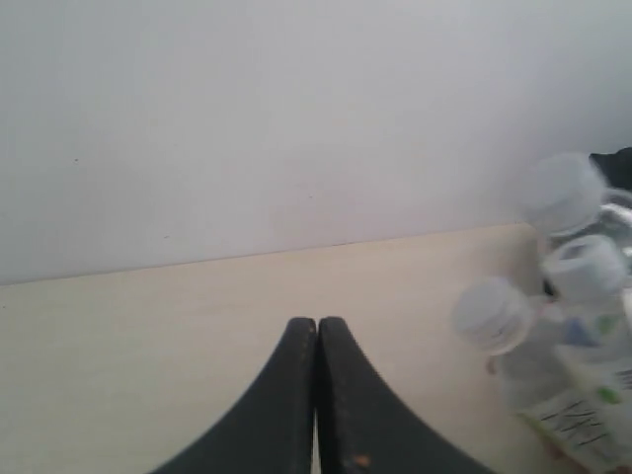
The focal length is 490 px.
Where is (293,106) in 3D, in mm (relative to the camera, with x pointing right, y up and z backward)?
(-28, 150, -650)

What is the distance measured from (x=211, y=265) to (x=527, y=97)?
19.86 inches

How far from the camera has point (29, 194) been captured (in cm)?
65.7

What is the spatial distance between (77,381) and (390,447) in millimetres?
495

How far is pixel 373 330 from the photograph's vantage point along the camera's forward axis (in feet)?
1.729

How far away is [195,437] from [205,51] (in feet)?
1.450

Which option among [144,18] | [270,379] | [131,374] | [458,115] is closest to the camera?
[270,379]

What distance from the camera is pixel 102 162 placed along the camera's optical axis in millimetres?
651

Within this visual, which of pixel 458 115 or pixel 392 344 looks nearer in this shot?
pixel 392 344

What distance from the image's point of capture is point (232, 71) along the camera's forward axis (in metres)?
0.623

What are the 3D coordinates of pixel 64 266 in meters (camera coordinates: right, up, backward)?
(-0.358, -0.069, -0.703)

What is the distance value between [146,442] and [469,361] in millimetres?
298

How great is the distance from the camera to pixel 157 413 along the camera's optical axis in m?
0.432

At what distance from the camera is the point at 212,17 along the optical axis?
1.956ft

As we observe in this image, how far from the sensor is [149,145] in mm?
649

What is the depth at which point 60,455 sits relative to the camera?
393mm

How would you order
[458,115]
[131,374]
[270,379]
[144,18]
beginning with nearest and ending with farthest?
[270,379], [131,374], [144,18], [458,115]

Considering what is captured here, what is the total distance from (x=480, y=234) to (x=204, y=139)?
432 millimetres

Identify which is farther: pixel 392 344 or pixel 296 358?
pixel 392 344

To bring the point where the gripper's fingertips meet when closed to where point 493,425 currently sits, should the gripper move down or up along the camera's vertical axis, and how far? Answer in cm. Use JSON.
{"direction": "down", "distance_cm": 13.5}

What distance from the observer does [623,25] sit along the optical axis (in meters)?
0.659

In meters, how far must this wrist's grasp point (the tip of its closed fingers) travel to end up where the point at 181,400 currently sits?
0.371

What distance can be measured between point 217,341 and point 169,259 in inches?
9.08

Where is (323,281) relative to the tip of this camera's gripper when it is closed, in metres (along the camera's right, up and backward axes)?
(0.012, -0.052, -0.515)

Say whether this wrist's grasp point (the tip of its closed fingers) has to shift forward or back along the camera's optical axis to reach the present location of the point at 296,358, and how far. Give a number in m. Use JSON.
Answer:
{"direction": "back", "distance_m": 0.027}

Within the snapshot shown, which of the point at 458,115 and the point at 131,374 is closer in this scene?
the point at 131,374

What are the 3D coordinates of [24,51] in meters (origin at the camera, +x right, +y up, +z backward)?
(-0.348, 0.199, -0.589)
